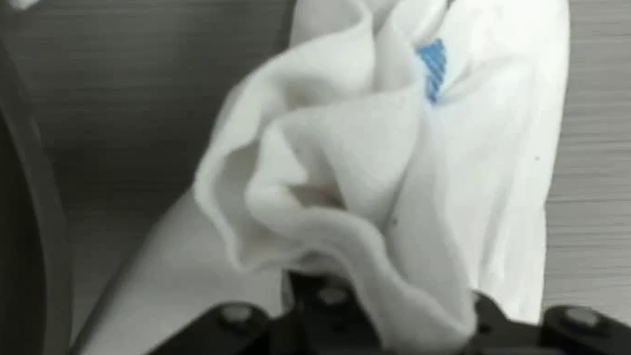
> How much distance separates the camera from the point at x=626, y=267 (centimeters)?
The depth is 26.0 centimeters.
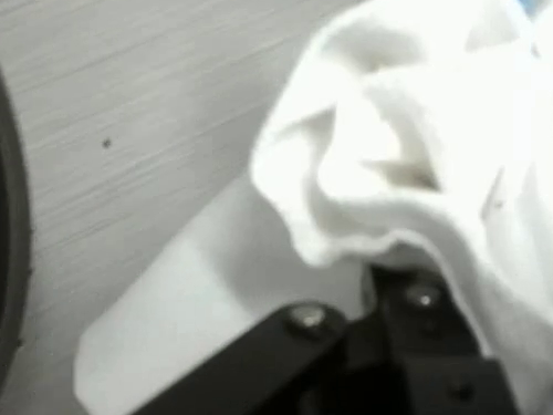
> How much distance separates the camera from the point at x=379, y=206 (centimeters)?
The depth is 13.1 centimeters.
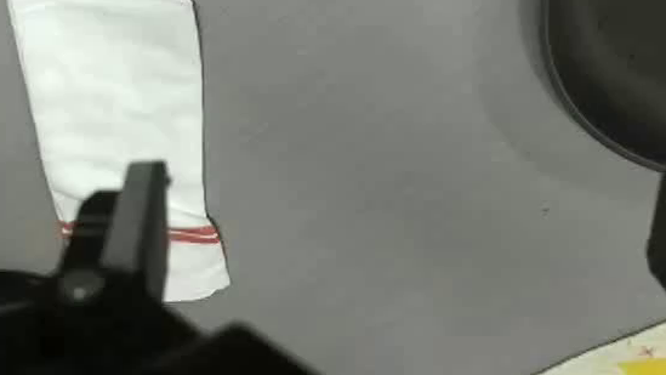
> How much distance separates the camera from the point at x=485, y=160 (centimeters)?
The depth is 78.1 centimeters.
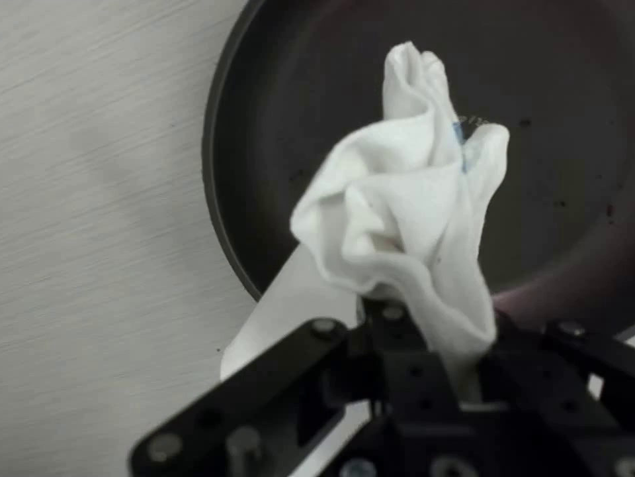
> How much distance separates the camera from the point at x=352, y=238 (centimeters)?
The depth is 13.4 centimeters.
